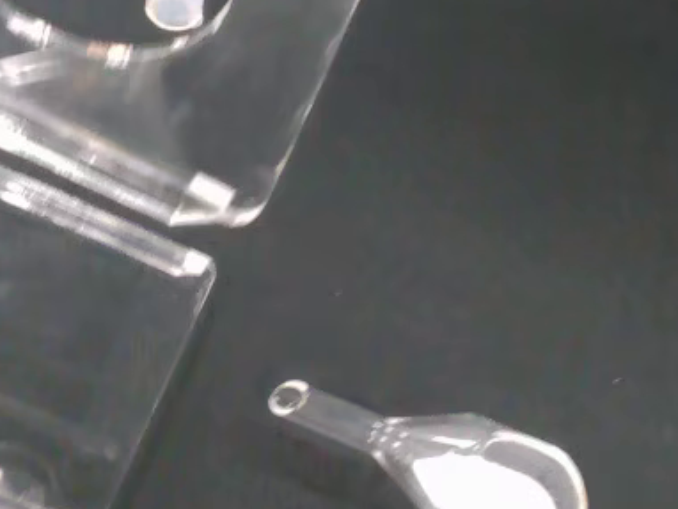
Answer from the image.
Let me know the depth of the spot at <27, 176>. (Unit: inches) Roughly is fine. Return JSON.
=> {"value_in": 14}
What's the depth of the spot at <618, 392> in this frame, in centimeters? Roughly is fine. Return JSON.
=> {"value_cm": 39}
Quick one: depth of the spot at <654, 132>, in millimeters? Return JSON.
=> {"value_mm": 455}
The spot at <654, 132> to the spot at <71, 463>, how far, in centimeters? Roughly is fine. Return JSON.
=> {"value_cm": 27}
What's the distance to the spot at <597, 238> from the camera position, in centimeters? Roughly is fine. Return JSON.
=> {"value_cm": 42}
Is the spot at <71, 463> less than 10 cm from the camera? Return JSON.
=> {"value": false}
